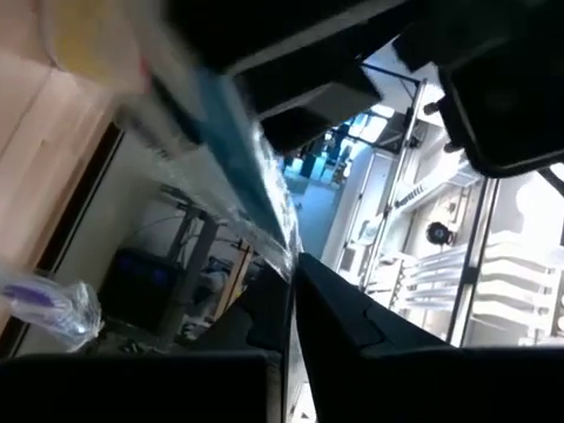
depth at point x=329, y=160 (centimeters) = 453
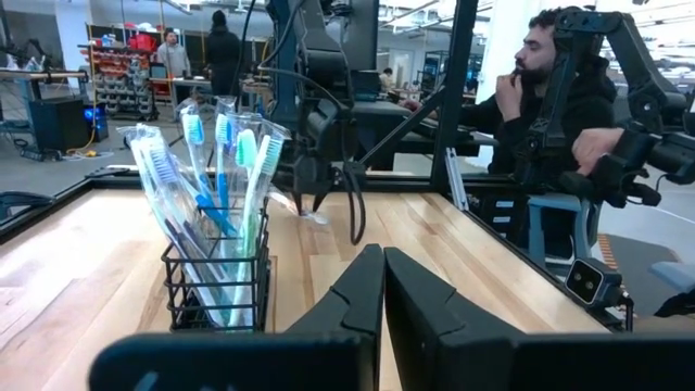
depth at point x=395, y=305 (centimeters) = 9
